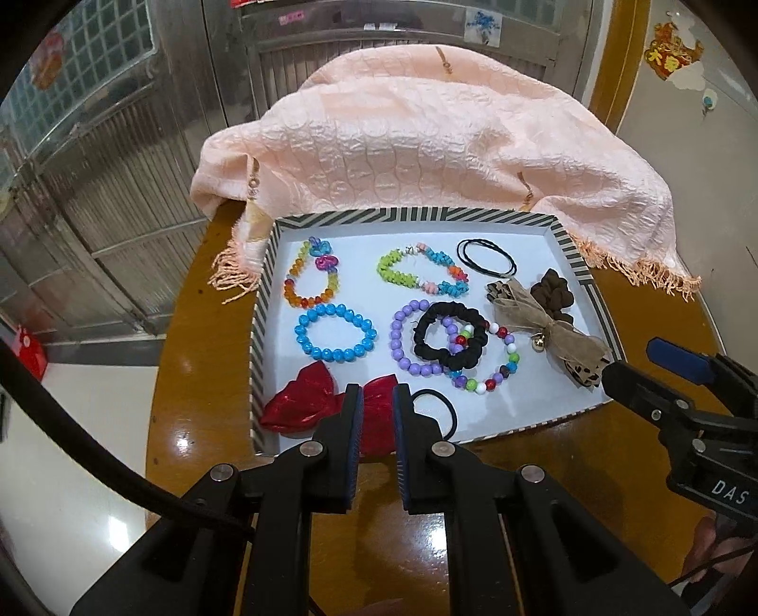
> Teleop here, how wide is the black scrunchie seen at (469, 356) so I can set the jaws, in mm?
58 millimeters.
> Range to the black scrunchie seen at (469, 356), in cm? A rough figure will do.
22 centimeters.
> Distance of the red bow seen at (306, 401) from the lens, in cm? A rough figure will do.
20 centimeters.
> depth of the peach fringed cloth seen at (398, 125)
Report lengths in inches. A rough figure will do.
10 inches.
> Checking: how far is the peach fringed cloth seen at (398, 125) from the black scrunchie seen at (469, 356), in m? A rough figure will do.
0.24 meters.
